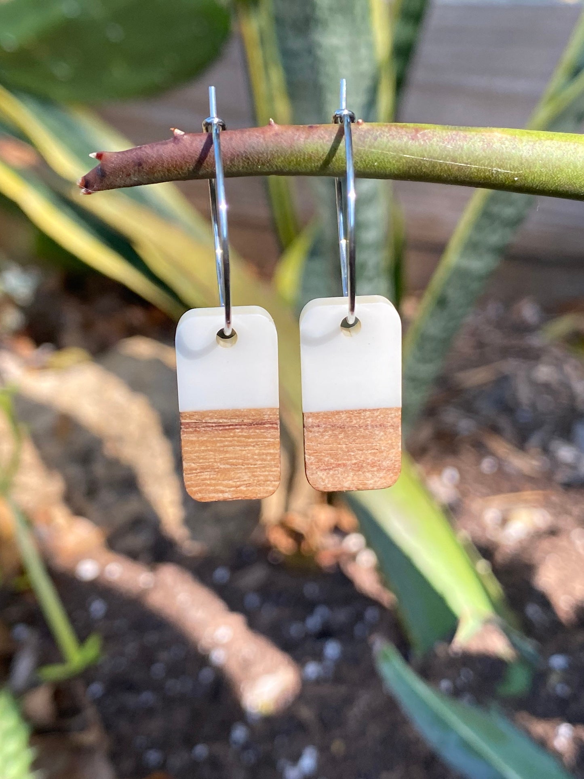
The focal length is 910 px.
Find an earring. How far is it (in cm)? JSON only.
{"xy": [228, 379], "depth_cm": 10.8}
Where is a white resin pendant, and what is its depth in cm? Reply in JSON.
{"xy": [351, 393], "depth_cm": 10.9}
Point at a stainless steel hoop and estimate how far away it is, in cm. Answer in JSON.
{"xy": [219, 215], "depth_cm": 9.8}
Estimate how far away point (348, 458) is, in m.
0.11
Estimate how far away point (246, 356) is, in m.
0.11
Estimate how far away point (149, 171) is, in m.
0.09
